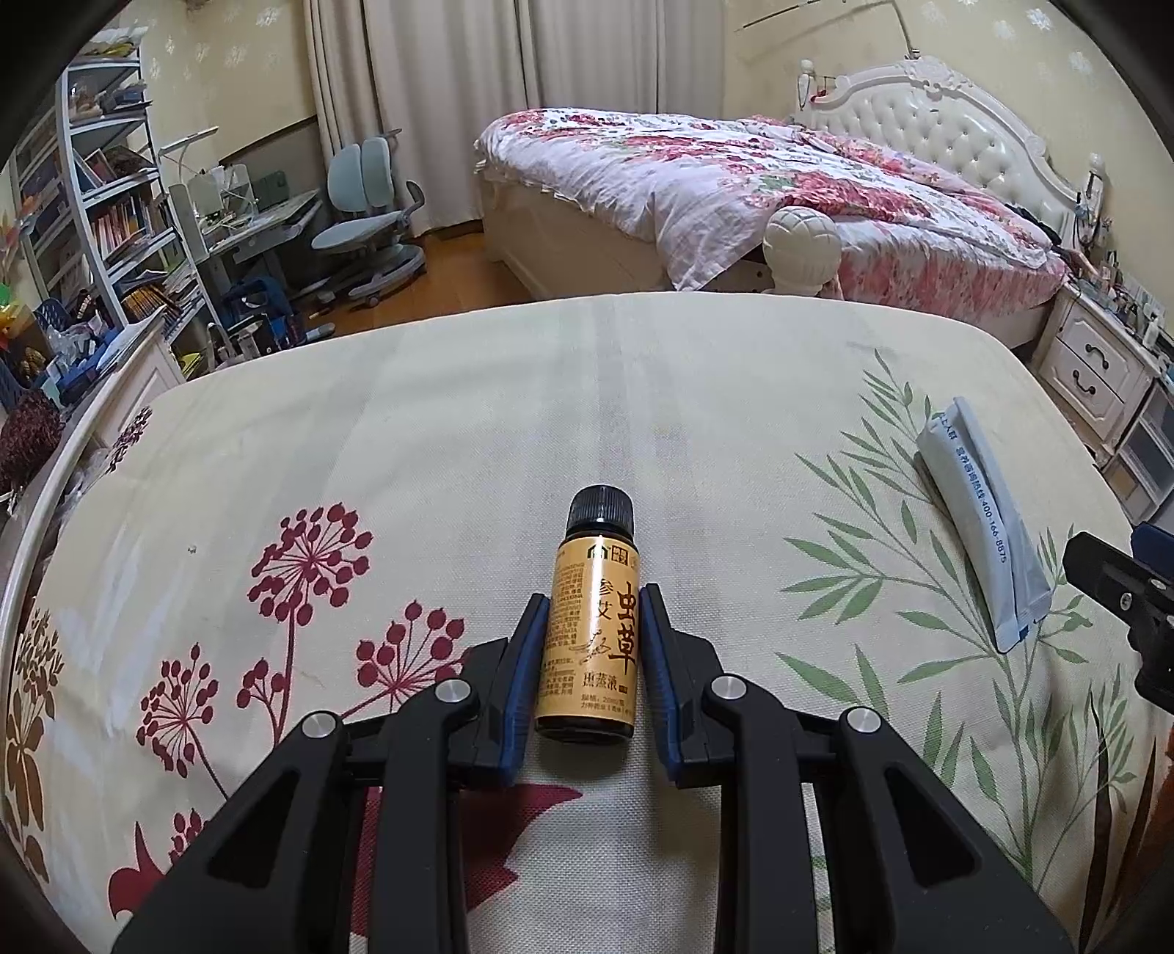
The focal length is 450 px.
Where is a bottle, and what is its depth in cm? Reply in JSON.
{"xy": [588, 654], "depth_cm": 9.7}
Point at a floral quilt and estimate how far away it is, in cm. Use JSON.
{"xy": [682, 183], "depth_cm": 48.2}
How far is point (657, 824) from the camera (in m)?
0.086
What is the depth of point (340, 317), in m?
1.731
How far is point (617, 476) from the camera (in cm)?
15.8
